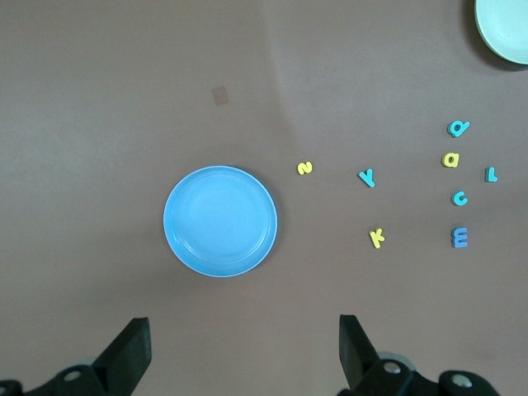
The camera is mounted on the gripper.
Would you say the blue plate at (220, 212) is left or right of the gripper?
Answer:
Left!
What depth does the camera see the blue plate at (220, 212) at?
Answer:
Close to 57.1 centimeters.
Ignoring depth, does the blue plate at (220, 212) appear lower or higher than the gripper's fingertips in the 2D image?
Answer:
The blue plate at (220, 212) is higher in the 2D image.
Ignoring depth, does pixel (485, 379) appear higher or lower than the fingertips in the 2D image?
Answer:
In the 2D image, pixel (485, 379) appears lower than the fingertips.
